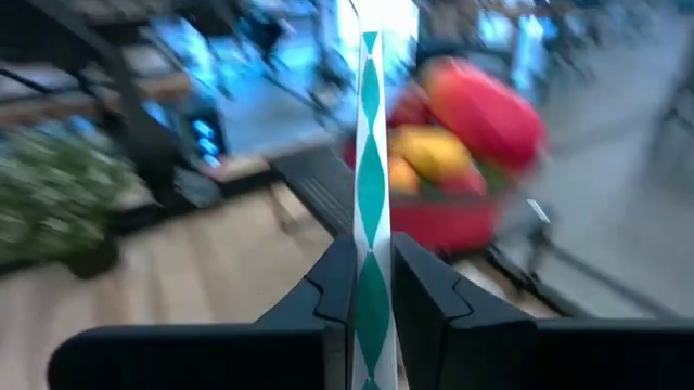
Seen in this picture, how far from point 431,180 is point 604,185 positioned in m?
2.423

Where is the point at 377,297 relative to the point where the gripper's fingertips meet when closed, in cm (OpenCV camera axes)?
(-0.2, 0.8, -1.9)

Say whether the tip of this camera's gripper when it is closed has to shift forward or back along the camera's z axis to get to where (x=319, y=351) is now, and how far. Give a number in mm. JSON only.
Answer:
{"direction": "back", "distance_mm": 74}

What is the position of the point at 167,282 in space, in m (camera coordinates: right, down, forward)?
(-0.251, 0.127, 0.496)

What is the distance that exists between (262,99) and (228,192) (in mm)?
3405

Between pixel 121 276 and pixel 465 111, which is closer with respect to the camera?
pixel 465 111

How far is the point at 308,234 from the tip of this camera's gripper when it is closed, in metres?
0.471

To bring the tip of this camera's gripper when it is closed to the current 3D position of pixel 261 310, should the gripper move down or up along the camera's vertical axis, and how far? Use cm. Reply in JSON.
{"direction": "down", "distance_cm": 13.2}

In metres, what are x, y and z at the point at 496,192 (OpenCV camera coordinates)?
(0.113, 0.000, 0.263)

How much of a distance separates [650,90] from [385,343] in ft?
15.336

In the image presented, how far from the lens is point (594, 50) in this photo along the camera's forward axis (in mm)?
4637

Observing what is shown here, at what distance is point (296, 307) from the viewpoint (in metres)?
0.063

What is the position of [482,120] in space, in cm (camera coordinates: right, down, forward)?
(11.1, -5.8, 28.5)

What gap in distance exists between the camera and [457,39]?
132.85 inches

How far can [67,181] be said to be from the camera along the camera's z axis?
0.411 meters

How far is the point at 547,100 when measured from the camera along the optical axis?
11.362ft

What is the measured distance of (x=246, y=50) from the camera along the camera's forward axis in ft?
12.605

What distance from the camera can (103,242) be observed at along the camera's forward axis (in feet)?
1.632

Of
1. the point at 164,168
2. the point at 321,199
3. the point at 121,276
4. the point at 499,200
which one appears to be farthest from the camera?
the point at 164,168

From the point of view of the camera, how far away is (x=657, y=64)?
4.052 metres

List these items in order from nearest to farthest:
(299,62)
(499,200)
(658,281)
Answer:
(499,200)
(658,281)
(299,62)

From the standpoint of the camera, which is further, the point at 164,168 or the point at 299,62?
the point at 299,62

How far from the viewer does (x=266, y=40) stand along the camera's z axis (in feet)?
12.736

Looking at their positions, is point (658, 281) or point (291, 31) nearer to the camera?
point (658, 281)

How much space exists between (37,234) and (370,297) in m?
0.478

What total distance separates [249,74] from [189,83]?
2629mm

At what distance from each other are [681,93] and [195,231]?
3.073 metres
